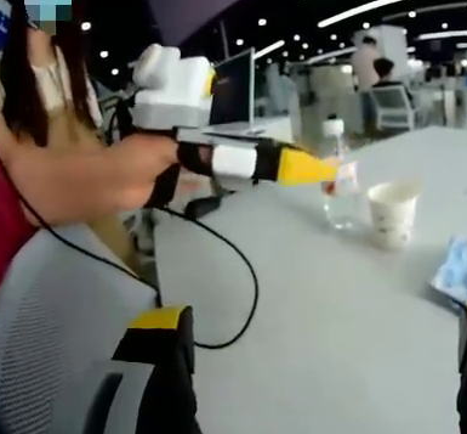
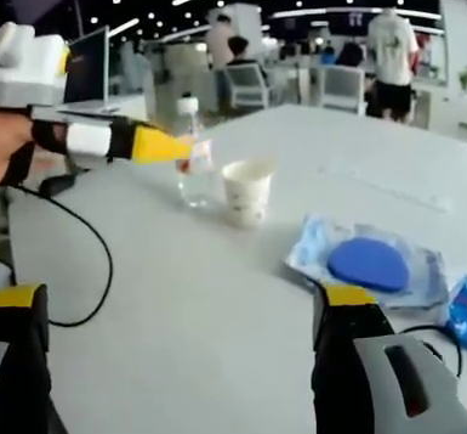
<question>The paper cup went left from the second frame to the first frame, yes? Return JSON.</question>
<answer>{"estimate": "no"}</answer>
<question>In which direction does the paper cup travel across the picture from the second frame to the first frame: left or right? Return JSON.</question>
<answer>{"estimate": "right"}</answer>
